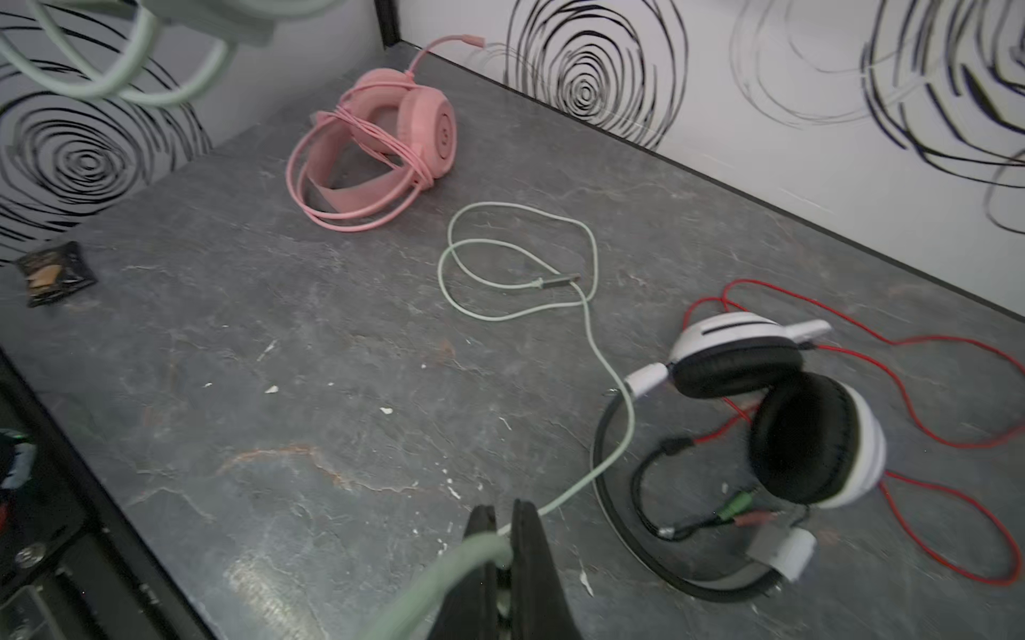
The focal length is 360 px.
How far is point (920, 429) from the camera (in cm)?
36.0
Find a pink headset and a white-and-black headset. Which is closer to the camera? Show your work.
Pink headset: at (427, 132), depth ≈ 43.8 cm
White-and-black headset: at (809, 438), depth ≈ 26.9 cm
Comparison: 26.9 < 43.8
Closer: white-and-black headset
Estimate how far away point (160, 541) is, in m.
0.291
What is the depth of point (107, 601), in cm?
27.1
